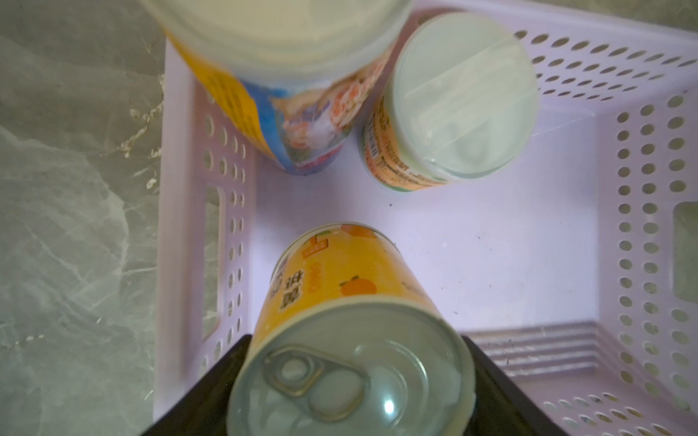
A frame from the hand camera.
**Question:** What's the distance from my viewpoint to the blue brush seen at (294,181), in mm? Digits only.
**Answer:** Not in frame.

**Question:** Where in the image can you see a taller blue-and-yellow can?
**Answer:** (287,95)

